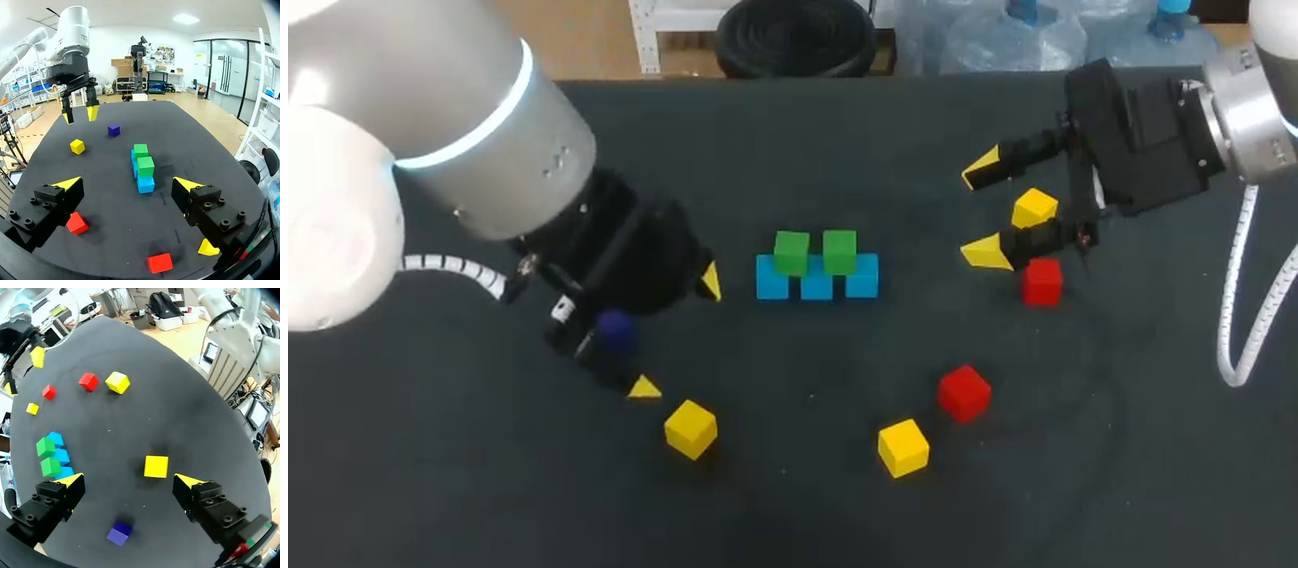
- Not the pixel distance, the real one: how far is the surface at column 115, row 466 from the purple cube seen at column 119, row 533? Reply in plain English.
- The actual distance between the surface at column 115, row 466 and the purple cube seen at column 119, row 533 is close to 12.3 cm.
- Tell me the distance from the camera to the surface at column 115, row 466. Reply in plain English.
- The surface at column 115, row 466 lies at roughly 20.6 cm from the camera.
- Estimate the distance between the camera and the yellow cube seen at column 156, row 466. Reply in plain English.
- The estimated depth of the yellow cube seen at column 156, row 466 from the camera is 16.6 cm.
